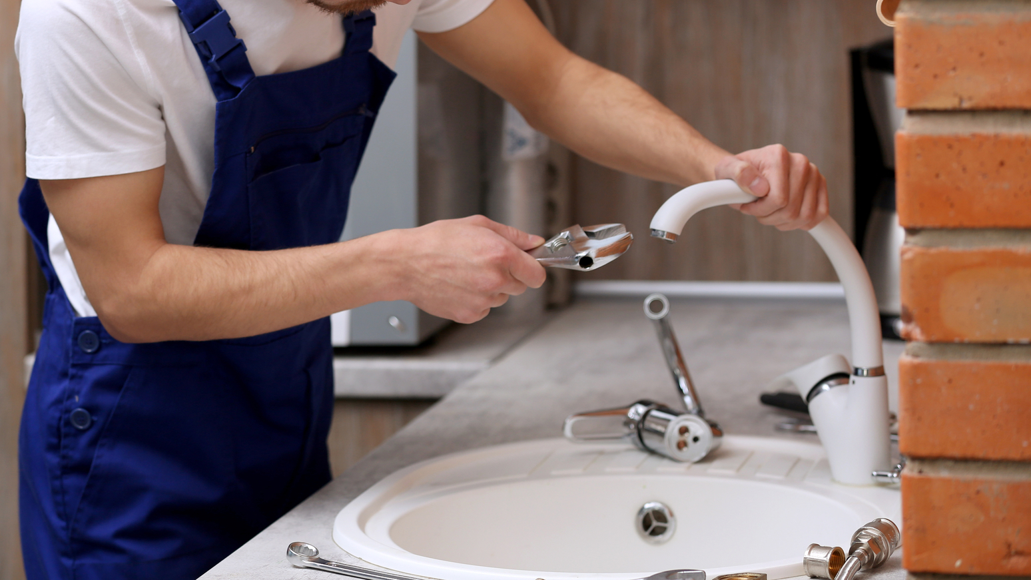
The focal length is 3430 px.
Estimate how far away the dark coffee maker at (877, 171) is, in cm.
455.7
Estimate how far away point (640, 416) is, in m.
3.202
